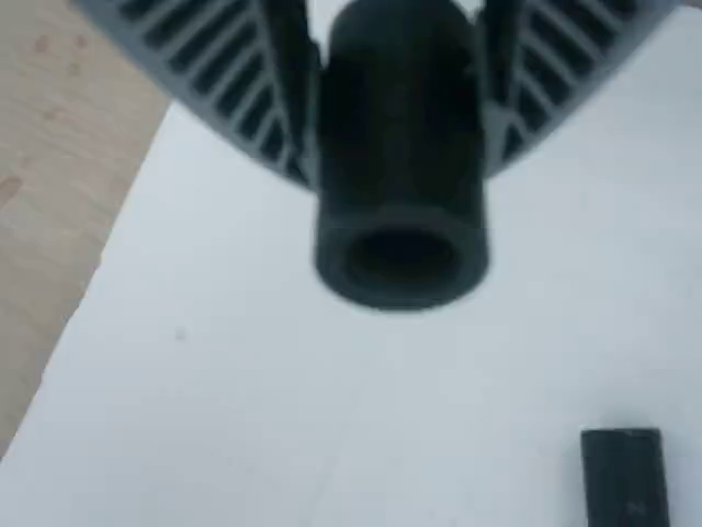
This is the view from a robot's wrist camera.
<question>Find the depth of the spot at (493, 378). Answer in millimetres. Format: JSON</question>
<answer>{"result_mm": 278}</answer>
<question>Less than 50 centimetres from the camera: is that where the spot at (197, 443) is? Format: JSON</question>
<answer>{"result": true}</answer>
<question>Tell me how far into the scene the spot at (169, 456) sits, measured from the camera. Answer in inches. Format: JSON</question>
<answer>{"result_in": 9.8}</answer>
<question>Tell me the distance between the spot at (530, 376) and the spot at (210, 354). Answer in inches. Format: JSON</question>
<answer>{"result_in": 7.0}</answer>
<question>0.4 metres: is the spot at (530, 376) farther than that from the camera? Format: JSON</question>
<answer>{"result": false}</answer>
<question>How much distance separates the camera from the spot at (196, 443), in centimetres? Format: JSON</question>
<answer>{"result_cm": 25.1}</answer>
